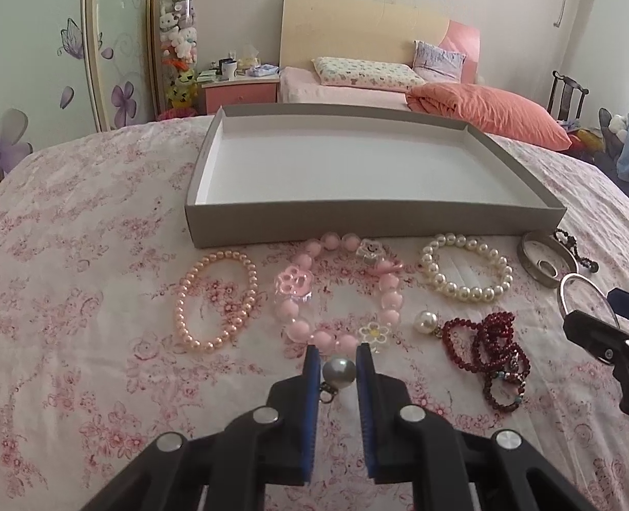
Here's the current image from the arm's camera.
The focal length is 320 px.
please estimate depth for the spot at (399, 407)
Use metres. 0.078
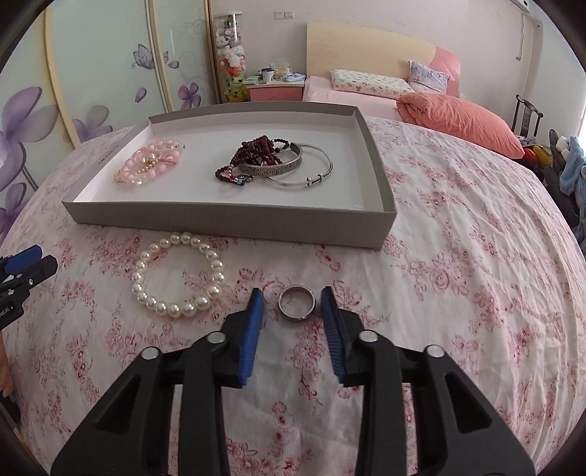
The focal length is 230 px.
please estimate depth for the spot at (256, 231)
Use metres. 0.146
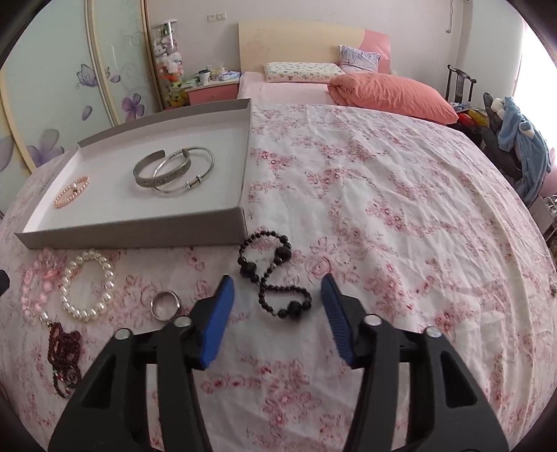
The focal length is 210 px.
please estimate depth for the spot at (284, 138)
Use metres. 0.235
